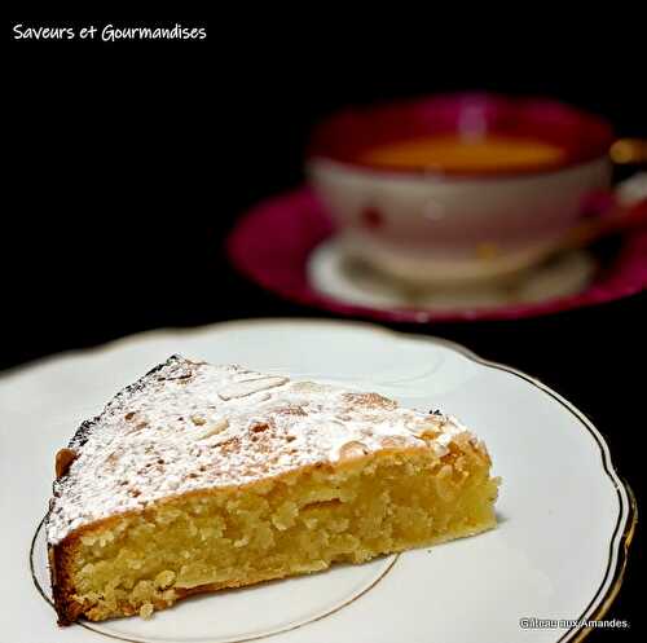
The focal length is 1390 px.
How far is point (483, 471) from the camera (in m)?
0.326
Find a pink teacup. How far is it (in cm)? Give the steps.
Location: (458, 198)
Edges: (318, 193), (611, 172)
Size in pixels = sqrt((611 - 318)^2 + (193 - 172)^2) = 294 px
Physical size: about 9.9 cm
Depth = focal length * physical size / size in pixels = 1390 * 9.9 / 294 = 46.8 cm
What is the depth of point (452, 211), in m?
0.458
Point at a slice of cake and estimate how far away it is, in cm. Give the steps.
Location: (249, 488)
Edges: (51, 511), (485, 457)
Size in pixels = sqrt((485 - 51)^2 + (511 - 457)^2) = 437 px
Physical size: about 10.1 cm
Depth = focal length * physical size / size in pixels = 1390 * 10.1 / 437 = 32.1 cm
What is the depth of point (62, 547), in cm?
30.6
